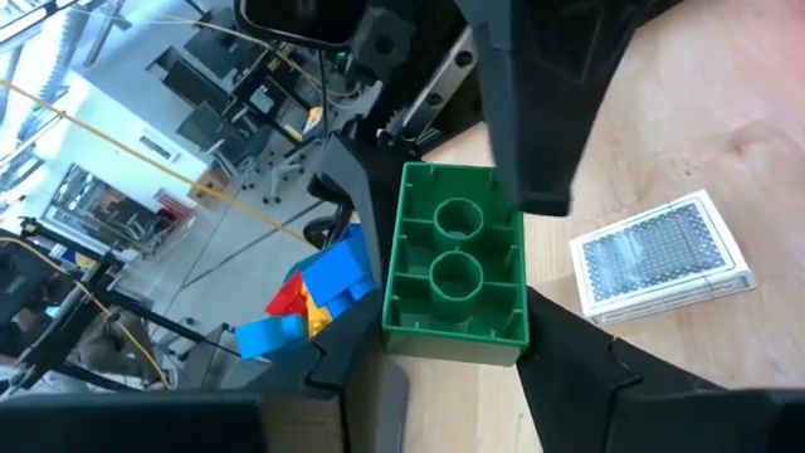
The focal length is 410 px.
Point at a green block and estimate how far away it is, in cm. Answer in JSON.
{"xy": [457, 300], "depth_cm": 8.7}
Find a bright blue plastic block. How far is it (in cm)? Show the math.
Location: (267, 334)
Edge pixels: (238, 344), (306, 324)
Size in pixels = sqrt((306 - 238)^2 + (344 - 324)^2) = 71 px
Real size ≈ 6.5 cm
Distance = focal length * real size / size in pixels = 410 * 6.5 / 71 = 37.5 cm
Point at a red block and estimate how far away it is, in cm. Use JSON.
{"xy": [286, 303], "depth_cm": 44.0}
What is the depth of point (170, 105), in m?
4.558
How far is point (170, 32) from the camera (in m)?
4.408
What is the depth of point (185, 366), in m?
2.883
